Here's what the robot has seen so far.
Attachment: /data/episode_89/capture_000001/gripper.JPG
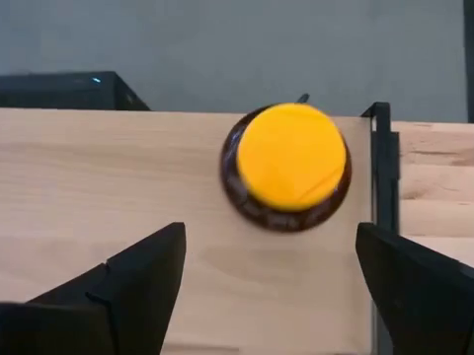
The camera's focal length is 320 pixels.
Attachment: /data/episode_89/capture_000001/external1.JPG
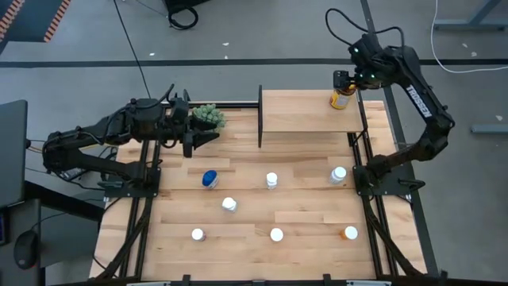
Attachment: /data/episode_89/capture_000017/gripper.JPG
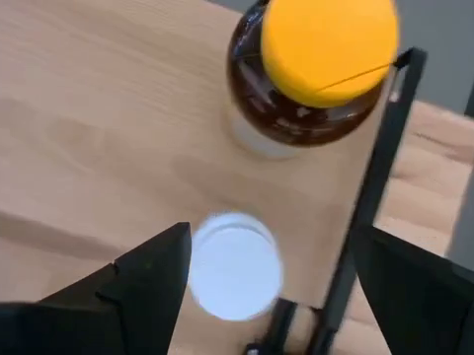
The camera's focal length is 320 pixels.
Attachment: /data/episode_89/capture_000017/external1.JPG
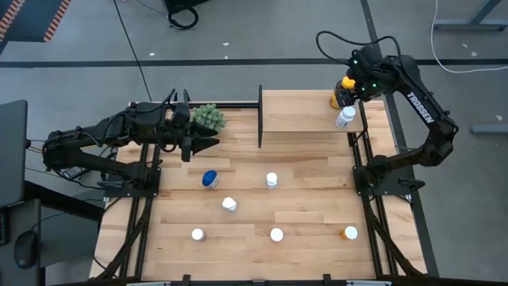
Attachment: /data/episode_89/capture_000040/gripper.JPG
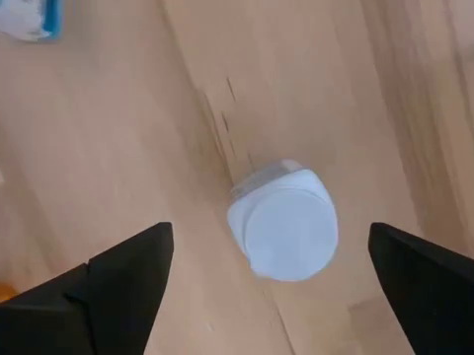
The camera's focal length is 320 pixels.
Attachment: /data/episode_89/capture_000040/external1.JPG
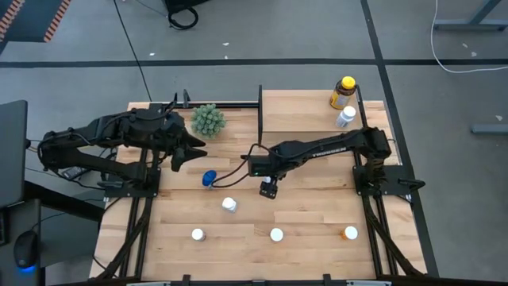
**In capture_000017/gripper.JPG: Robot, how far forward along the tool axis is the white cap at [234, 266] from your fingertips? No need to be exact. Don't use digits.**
Three centimetres

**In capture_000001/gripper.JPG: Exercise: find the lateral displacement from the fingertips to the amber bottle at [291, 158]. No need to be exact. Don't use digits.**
Right one centimetre

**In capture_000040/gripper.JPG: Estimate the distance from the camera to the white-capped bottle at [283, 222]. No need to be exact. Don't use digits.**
Thirteen centimetres

